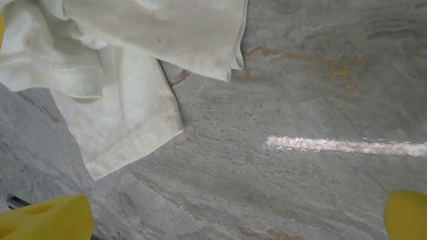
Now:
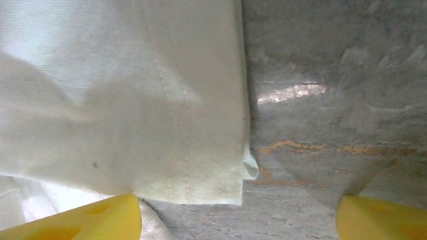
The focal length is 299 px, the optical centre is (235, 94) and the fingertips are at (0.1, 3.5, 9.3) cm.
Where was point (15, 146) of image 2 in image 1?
[123, 22]
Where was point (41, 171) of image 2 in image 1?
[131, 40]
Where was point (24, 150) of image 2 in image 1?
[126, 26]
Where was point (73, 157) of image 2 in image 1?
[149, 34]
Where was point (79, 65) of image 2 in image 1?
out of view
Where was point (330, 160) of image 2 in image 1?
[281, 62]
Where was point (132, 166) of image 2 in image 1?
[178, 43]
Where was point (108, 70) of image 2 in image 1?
out of view
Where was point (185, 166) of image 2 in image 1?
[204, 45]
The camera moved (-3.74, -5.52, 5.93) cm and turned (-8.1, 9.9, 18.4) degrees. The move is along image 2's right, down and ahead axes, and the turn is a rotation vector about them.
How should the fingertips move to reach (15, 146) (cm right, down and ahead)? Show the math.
Same point in image 1: (123, 22)
Lens distortion: small
With the camera's turn undone = (123, 22) rotated by (8.1, -9.9, -18.4) degrees = (27, 21)
Shift in y = 21 - 146 = -125 px
Pixels from centre = 21 - 94 = -73 px
Depth = (focal length × move down - pixels from centre × move ahead) / shift = (299 × (-5.52) - (-73) × 5.93) / (-125) = (-1650.48 - (-432.89)) / (-125) = -1217.59 / (-125) = 9.7 cm
Right of the camera = (x - centre x) × depth / focal length = (15 - 235) × 9.7 / 299 = -7.1 cm
Down from the camera = (y - centre y) × depth / focal length = (146 - 94) × 9.7 / 299 = 1.7 cm
From the fingertips = (right, down, depth) - fingertips = (-7.1, 1.7, 9.7) - (0.1, 3.5, 9.3) = (-7.2, -1.8, 0.4) cm
Between the fingers? no
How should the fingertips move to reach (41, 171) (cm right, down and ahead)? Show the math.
Same point in image 1: (131, 40)
Lens distortion: small
With the camera's turn undone = (131, 40) rotated by (8.1, -9.9, -18.4) degrees = (44, 38)
Shift in y = 38 - 171 = -133 px
Pixels from centre = 38 - 94 = -56 px
Depth = (focal length × move down - pixels from centre × move ahead) / shift = (299 × (-5.52) - (-56) × 5.93) / (-133) = (-1650.48 - (-332.08)) / (-133) = -1318.4 / (-133) = 9.9 cm
Right of the camera = (x - centre x) × depth / focal length = (41 - 235) × 9.9 / 299 = -6.4 cm
Down from the camera = (y - centre y) × depth / focal length = (171 - 94) × 9.9 / 299 = 2.5 cm
From the fingertips = (right, down, depth) - fingertips = (-6.4, 2.5, 9.9) - (0.1, 3.5, 9.3) = (-6.5, -1.0, 0.6) cm
Between the fingers? no
